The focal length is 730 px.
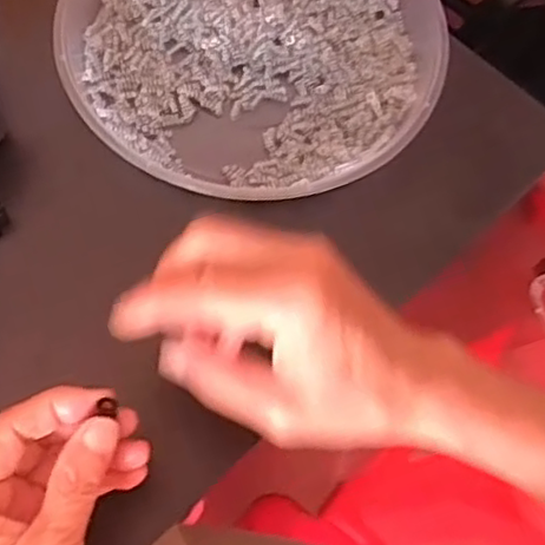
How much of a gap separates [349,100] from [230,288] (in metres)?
0.21

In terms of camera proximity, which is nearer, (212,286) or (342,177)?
(212,286)

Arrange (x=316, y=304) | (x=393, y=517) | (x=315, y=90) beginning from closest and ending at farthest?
(x=316, y=304) → (x=315, y=90) → (x=393, y=517)

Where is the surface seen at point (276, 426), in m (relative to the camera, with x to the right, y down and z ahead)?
(0.001, 0.058, 0.290)

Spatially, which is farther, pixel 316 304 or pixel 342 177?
pixel 342 177

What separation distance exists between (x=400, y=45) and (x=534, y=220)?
2.605 feet

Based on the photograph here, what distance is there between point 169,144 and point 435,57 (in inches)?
6.61

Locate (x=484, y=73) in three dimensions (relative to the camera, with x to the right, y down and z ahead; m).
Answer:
(0.133, -0.126, 0.462)

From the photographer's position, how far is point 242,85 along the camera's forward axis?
0.45 metres

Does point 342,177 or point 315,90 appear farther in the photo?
point 315,90

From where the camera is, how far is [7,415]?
0.29 metres

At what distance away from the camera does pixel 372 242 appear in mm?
409

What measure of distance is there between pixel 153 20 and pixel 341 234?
0.19m

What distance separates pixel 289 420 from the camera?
28.9cm

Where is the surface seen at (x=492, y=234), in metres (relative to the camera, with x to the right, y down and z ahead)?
(0.354, -0.065, 1.213)

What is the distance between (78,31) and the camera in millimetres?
440

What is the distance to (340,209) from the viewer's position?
0.41 metres

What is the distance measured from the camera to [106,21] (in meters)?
0.46

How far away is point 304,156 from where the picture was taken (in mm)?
426

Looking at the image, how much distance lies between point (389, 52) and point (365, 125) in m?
0.06

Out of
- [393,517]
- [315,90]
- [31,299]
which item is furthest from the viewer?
[393,517]

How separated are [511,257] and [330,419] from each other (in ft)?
3.27

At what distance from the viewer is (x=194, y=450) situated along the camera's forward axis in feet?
1.34
